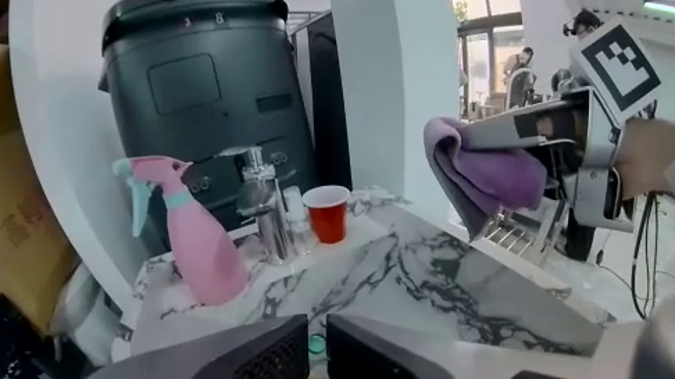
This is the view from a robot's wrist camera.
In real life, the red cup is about 0.092 m long.
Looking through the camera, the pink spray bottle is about 0.222 m away.
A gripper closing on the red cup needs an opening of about 0.056 m.
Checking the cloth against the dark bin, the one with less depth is the cloth.
